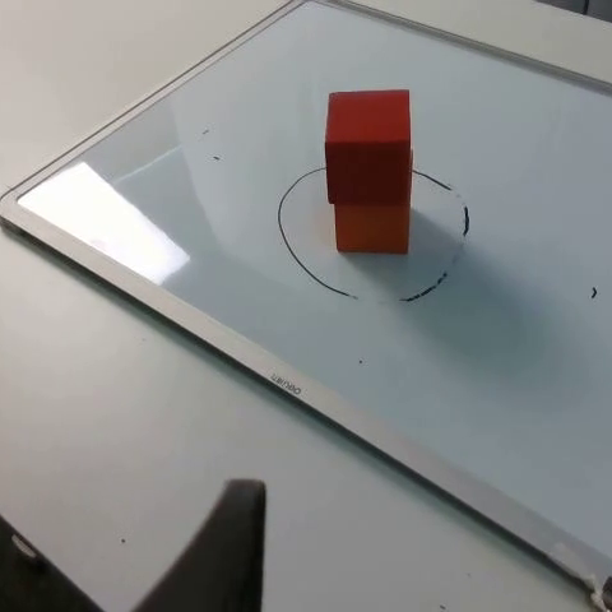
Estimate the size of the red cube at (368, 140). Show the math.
True size ≈ 6.7 cm
Edges: (368, 92), (368, 204)
Apparent size = 204 - 92 = 112 px
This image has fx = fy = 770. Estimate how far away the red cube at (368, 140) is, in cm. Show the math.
Distance = focal length × true size / apparent size = 770 × 6.7 / 112 = 46.1 cm
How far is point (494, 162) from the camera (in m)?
0.585
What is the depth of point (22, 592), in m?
1.366
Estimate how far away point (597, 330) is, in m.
0.476
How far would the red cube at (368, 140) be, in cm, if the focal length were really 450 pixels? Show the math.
Distance = focal length × true size / apparent size = 450 × 6.7 / 112 = 26.9 cm
